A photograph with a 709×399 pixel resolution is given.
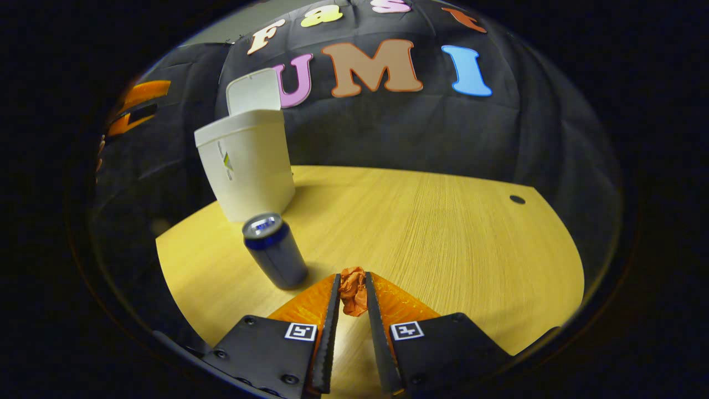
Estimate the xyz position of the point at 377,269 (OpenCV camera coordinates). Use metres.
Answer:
(0.039, 0.081, 0.240)

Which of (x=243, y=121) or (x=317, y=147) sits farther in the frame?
(x=317, y=147)

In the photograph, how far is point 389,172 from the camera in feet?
1.988

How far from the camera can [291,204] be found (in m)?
0.451

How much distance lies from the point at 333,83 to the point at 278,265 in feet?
2.431

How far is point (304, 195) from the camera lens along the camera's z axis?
0.491 metres

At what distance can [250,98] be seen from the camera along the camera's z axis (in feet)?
1.236

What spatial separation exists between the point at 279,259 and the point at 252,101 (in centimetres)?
53.6

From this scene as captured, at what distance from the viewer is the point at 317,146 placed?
2.447 ft

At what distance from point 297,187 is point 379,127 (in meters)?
0.388

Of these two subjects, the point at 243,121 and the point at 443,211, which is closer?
the point at 243,121

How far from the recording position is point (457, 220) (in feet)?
1.033

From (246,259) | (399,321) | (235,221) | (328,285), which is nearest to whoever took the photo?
(399,321)

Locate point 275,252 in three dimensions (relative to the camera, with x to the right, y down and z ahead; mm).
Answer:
(-78, 42, 178)

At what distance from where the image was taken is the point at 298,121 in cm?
69.6

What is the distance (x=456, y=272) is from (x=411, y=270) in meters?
0.066

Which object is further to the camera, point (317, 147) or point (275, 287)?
point (317, 147)

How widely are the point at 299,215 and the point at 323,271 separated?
191 millimetres

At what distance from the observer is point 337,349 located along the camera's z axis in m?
0.138

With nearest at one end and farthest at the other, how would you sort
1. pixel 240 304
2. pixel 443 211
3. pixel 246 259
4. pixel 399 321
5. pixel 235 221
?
pixel 399 321
pixel 240 304
pixel 246 259
pixel 443 211
pixel 235 221

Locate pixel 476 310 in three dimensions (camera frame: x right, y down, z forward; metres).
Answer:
(0.152, 0.126, 0.150)

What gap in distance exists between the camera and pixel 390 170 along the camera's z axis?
618 millimetres

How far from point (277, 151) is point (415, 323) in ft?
1.398
